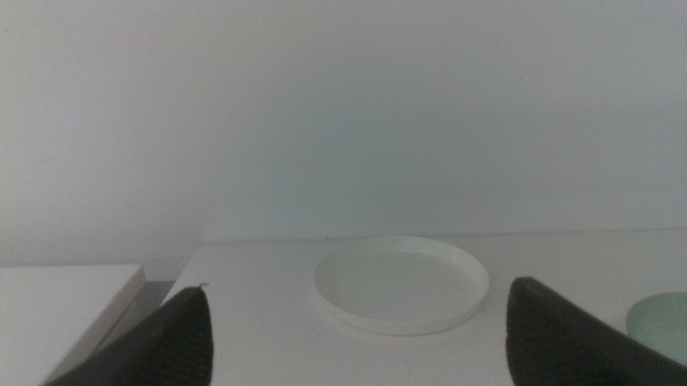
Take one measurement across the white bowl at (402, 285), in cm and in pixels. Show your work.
Physical span ≈ 18.0 cm
Opposite edges: (316, 286), (487, 286)
Span in the image = 487 - 316 = 171 px
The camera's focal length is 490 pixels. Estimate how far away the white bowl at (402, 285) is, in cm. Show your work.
Distance from the camera = focal length × physical span / span in the image = 490 × 18.0 / 171 = 51.6 cm
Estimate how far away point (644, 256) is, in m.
0.58
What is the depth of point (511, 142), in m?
0.61
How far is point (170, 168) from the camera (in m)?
0.63
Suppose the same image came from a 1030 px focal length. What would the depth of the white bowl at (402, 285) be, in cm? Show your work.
Distance from the camera = focal length × physical span / span in the image = 1030 × 18.0 / 171 = 108.4 cm
